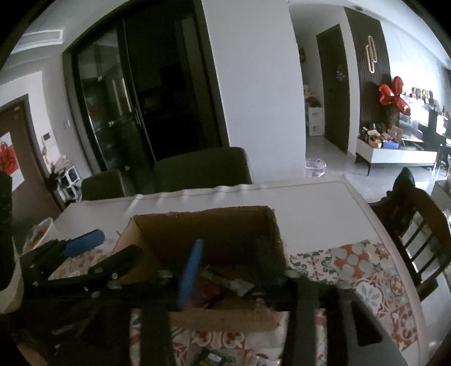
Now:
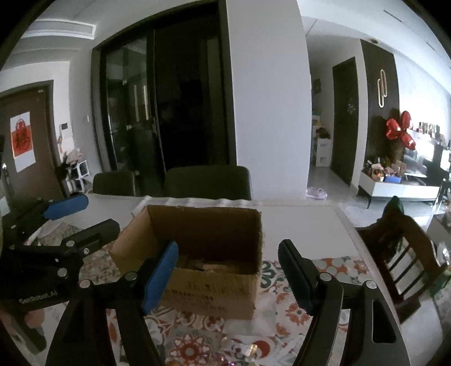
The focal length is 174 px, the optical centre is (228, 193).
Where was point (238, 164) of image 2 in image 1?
[231, 145]
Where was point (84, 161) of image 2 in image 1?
[72, 167]
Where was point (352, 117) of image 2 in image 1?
[342, 84]
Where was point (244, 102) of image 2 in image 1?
[229, 77]
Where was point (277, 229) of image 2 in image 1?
[287, 216]
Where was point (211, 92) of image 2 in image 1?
[192, 72]
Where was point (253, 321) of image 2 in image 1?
[276, 331]
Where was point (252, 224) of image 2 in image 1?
[263, 224]
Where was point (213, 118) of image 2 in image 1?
[198, 98]
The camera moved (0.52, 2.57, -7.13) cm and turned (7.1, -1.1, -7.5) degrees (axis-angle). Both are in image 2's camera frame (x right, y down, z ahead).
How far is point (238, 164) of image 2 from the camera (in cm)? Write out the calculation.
Match in image 1: (231, 145)
Lens distortion: small
Corrected for the turn = (231, 145) rotated by (-7.1, 1.1, 7.5) degrees = (239, 168)
Parallax in y = 168 - 164 = 4 px, too small to triangulate
Depth ~ 138.9 cm
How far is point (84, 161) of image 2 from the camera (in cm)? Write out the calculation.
Match in image 1: (72, 167)
Lens distortion: too large to triangulate
Depth ~ 156.0 cm
